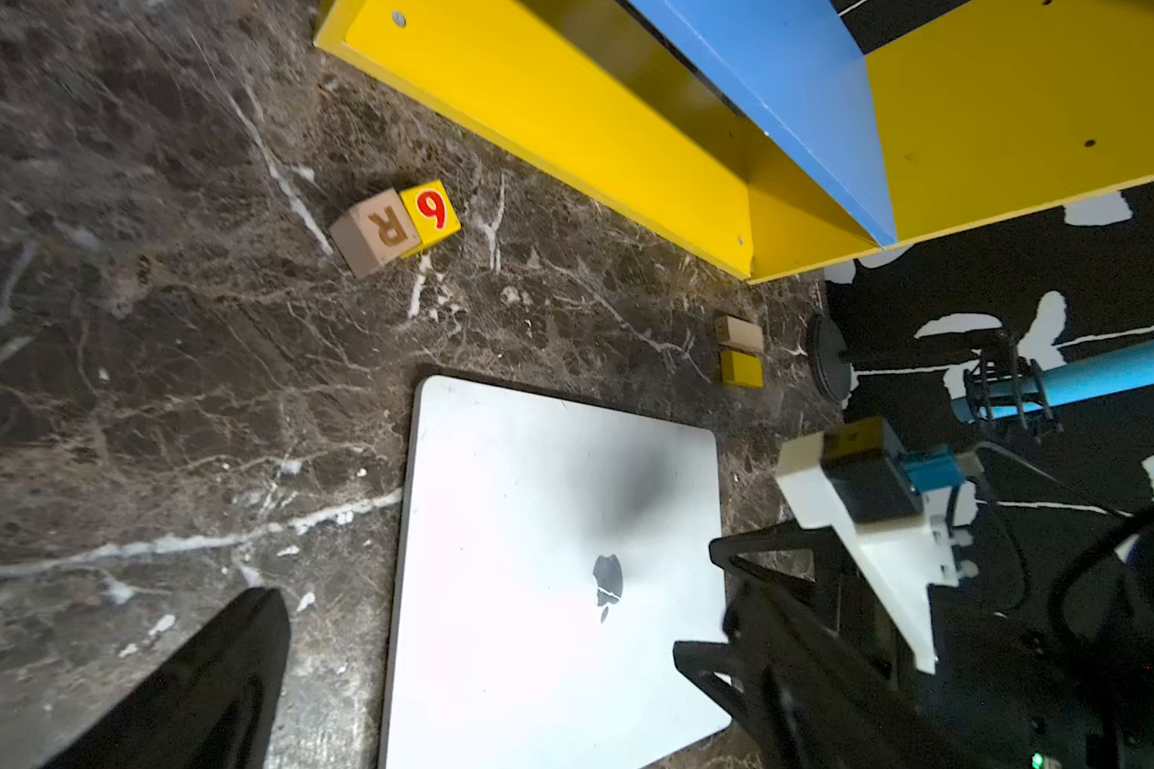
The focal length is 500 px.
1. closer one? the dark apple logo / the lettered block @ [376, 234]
The lettered block
